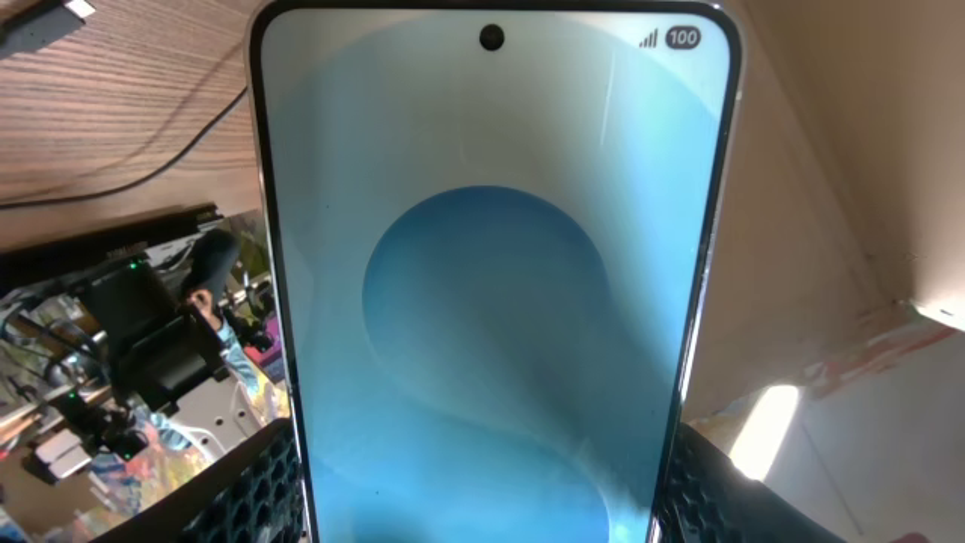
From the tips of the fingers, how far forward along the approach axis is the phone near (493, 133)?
0.7 centimetres.
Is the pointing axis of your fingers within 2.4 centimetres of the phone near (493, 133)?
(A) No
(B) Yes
(A)
